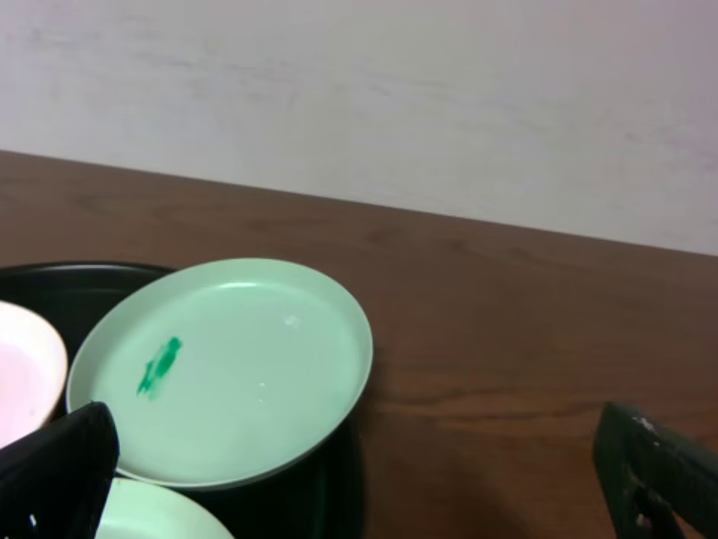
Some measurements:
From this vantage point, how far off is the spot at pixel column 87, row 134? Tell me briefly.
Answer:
I'd estimate 58.9 centimetres.
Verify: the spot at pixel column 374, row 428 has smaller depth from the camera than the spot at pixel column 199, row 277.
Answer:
Yes.
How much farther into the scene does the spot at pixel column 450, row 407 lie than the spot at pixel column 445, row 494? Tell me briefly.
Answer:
About 5.8 centimetres further away.
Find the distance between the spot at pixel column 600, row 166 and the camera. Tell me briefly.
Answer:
The depth is 56.0 centimetres.
